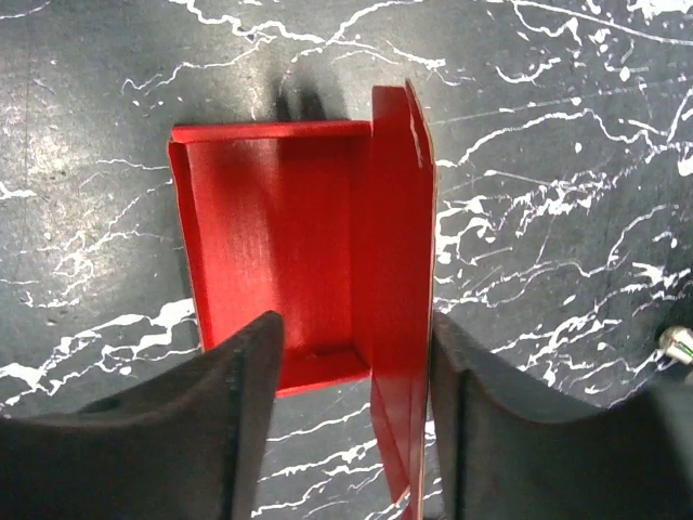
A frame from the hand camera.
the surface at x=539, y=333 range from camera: 31.0 cm
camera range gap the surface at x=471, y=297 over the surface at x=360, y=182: 6.1 cm
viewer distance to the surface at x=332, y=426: 28.1 cm
